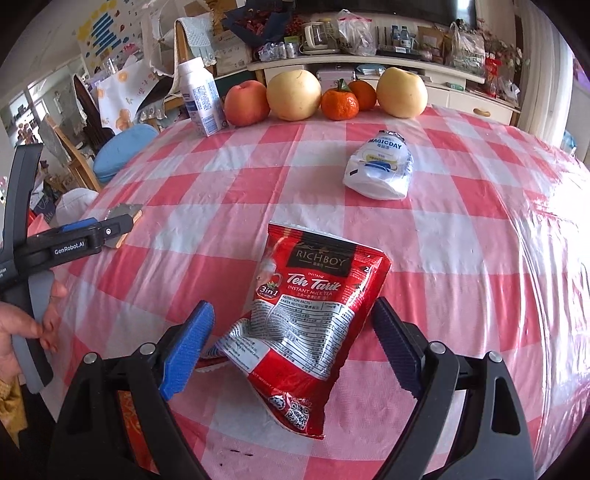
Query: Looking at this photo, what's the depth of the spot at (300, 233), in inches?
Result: 5.3in
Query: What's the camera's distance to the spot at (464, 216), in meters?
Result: 0.147m
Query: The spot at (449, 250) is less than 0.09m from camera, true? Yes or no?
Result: no
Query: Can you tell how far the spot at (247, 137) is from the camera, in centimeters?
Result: 28.6cm
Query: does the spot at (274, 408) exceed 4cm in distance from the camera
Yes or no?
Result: yes
